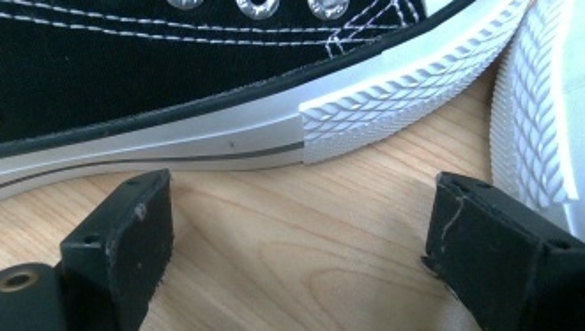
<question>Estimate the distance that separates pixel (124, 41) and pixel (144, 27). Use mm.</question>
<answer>about 5 millimeters</answer>
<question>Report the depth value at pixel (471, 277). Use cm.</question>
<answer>about 7.9 centimeters</answer>
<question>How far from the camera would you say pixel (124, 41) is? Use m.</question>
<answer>about 0.075 meters</answer>
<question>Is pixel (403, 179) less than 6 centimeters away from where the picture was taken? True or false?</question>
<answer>false</answer>
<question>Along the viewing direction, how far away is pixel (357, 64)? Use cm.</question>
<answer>about 9.0 centimeters</answer>
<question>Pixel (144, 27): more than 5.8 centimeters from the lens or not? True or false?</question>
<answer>true</answer>
